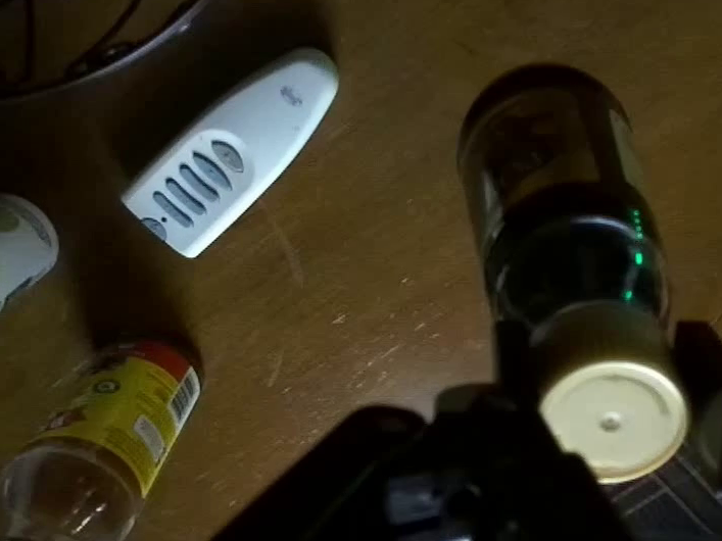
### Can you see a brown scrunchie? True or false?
false

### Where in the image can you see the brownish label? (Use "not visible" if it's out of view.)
(x=540, y=138)

